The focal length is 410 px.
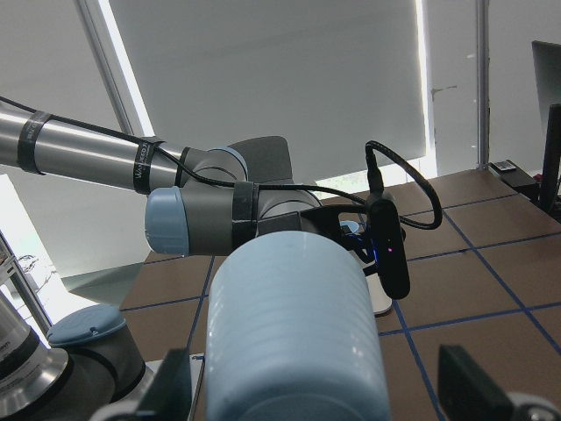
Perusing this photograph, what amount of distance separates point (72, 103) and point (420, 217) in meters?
2.117

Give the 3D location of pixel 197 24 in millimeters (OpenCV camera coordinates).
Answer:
(-456, -1000, 2196)

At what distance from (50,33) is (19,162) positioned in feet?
7.071

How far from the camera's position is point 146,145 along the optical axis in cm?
52.4

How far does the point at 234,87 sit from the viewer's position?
7.682 feet

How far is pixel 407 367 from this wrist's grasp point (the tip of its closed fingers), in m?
0.671

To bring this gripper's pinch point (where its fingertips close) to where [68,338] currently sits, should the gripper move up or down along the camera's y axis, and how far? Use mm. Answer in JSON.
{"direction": "down", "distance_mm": 139}

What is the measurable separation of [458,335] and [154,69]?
2.100 meters

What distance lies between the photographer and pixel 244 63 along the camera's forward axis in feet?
7.505

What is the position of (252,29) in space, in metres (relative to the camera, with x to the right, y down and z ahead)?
(-0.164, -0.984, 2.214)

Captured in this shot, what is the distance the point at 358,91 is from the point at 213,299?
7.769ft

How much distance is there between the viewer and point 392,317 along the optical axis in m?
0.870

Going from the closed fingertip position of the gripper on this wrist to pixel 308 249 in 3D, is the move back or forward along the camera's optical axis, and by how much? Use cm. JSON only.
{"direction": "forward", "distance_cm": 1.9}

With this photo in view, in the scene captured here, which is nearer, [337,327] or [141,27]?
[337,327]

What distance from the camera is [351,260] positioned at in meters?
0.190

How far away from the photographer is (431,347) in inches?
30.64

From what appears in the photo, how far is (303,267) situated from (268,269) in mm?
14

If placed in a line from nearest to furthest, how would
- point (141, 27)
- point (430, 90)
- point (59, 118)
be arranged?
point (59, 118) < point (141, 27) < point (430, 90)

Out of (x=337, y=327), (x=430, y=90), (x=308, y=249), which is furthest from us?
(x=430, y=90)

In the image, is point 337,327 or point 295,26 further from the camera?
point 295,26

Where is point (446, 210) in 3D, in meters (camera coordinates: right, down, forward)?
(0.497, -0.001, 1.234)

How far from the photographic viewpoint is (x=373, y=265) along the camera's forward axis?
0.341 meters

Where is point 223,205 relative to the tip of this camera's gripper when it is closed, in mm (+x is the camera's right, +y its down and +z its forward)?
(-73, -63, 261)

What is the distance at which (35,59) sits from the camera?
2.281 m

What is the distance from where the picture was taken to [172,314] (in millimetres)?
1051

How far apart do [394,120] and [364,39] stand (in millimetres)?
502

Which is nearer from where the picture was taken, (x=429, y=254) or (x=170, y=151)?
(x=170, y=151)
